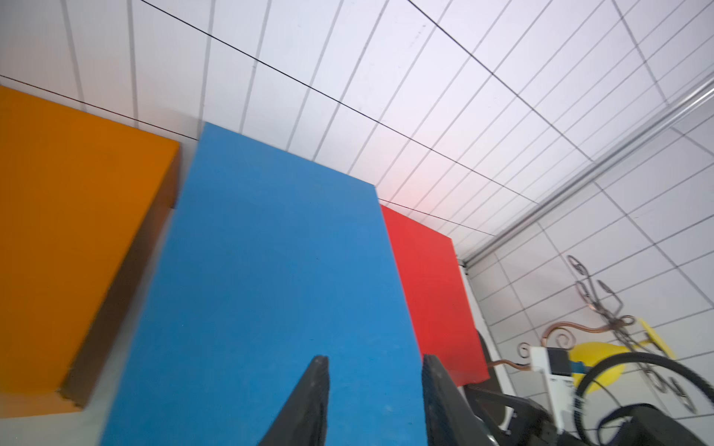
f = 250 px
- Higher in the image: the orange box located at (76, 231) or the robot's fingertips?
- the orange box located at (76, 231)
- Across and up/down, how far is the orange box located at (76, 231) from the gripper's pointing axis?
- left 314 millimeters, down 42 millimeters
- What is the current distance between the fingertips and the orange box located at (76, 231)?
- approx. 362 millimeters
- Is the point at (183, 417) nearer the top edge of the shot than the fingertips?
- no
